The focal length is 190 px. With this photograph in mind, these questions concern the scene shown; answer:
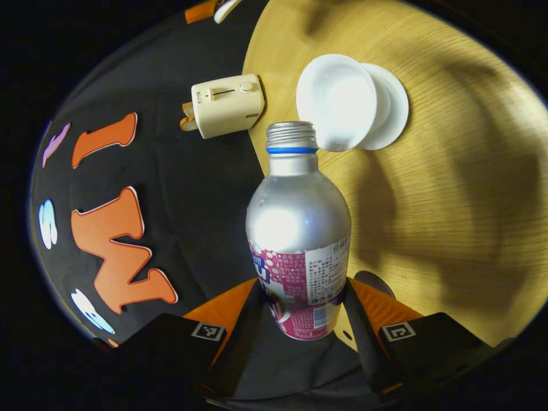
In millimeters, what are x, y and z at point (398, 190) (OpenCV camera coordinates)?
(118, -17, 146)

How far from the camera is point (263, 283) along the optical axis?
0.355 ft

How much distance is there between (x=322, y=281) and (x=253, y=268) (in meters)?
0.422

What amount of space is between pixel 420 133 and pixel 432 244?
11.6 centimetres

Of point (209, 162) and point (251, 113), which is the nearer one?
point (251, 113)

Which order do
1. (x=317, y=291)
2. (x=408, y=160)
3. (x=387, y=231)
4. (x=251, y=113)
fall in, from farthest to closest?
(x=251, y=113) → (x=387, y=231) → (x=408, y=160) → (x=317, y=291)

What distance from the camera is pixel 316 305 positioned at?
0.314 feet

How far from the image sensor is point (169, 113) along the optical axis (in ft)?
1.650

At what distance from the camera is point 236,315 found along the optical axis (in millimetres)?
85

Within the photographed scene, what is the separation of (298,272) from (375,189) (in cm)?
14.4

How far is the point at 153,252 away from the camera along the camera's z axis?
1.330 feet

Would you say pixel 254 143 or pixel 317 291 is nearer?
pixel 317 291

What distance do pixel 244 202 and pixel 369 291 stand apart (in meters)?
0.447

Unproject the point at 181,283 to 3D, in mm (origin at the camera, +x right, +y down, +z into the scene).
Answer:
(-257, 233, 406)

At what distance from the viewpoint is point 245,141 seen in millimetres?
574

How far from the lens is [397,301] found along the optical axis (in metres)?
0.078

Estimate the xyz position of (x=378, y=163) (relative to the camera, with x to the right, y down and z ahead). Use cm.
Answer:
(10.5, -5.0, 15.9)

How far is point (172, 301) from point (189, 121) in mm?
530

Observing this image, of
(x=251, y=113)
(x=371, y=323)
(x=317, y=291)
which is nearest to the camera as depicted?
(x=371, y=323)

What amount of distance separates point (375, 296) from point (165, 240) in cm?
49.4

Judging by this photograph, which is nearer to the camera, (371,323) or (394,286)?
(371,323)

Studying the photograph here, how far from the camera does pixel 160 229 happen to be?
422 mm

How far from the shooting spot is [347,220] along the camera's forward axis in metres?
0.092
